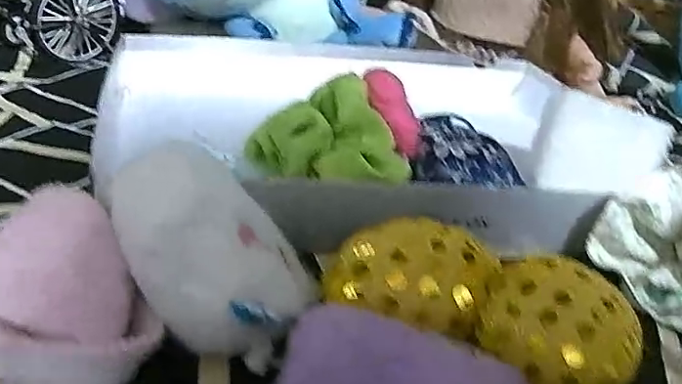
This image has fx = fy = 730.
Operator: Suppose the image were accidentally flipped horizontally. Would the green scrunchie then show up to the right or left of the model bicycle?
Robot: left
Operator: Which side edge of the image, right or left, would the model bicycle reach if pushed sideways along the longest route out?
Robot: right
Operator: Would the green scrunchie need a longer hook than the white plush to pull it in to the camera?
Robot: yes
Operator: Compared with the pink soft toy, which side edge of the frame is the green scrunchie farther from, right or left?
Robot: left
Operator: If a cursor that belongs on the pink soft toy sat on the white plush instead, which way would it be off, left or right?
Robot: right
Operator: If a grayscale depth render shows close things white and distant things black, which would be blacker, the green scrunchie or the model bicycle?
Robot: the model bicycle
